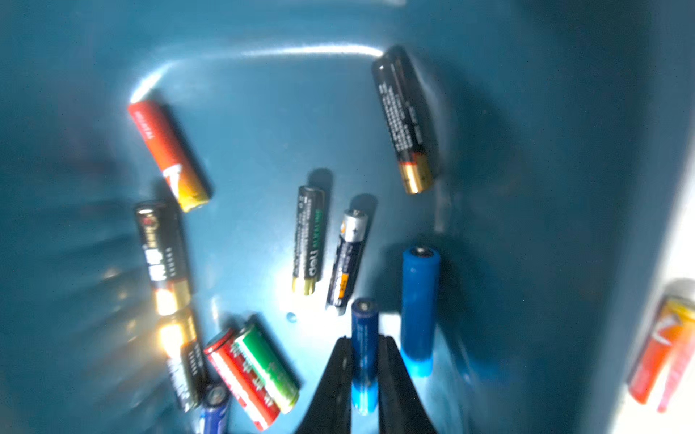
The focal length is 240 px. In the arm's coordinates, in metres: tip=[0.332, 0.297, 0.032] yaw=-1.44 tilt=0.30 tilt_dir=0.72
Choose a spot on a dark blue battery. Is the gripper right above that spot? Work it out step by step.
Dark blue battery: pixel (215, 403)
Where the gripper would land: (355, 352)
Gap right in the image ≈ -0.075 m
Gap up in the image ≈ -0.047 m
Image right, in the arm's axes = (cos(yaw), sin(yaw)) = (cos(-1.44), sin(-1.44)) = (0.130, -0.991)
Image up, in the arm's axes = (-sin(yaw), cos(yaw)) = (0.991, 0.130)
Move = gap right × image right + gap up × image up = -0.075 × (0.130, -0.991) + (-0.047) × (0.991, 0.130) = (-0.056, 0.068) m
Goal = tip + move = (0.332, 0.297) + (-0.056, 0.068) = (0.276, 0.365) m
Distance to move = √((-0.056)² + 0.068²) = 0.088 m
Lined up (within 0.02 m)? 0.088 ≥ 0.02, so no
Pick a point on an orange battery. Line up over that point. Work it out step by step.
Orange battery: pixel (163, 143)
Where the gripper would land: (355, 352)
Gap right in the image ≈ -0.076 m
Gap up in the image ≈ 0.074 m
Image right, in the arm's axes = (cos(yaw), sin(yaw)) = (cos(-1.44), sin(-1.44)) = (0.130, -0.991)
Image up, in the arm's axes = (-sin(yaw), cos(yaw)) = (0.991, 0.130)
Move = gap right × image right + gap up × image up = -0.076 × (0.130, -0.991) + 0.074 × (0.991, 0.130) = (0.063, 0.085) m
Goal = tip + move = (0.332, 0.297) + (0.063, 0.085) = (0.395, 0.382) m
Distance to move = √(0.063² + 0.085²) = 0.106 m
Already lined up (within 0.02 m)? 0.106 ≥ 0.02, so no
